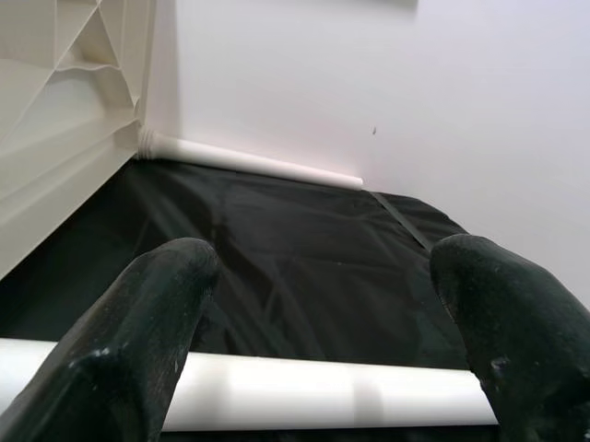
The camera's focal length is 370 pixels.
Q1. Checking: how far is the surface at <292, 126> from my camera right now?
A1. approx. 619 millimetres

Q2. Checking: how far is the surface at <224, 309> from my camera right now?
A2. approx. 270 millimetres

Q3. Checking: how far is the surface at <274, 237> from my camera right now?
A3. approx. 397 millimetres

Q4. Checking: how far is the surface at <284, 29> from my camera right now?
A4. approx. 567 millimetres

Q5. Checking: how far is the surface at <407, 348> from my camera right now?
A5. approx. 276 millimetres

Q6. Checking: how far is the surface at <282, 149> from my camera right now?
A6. approx. 630 millimetres

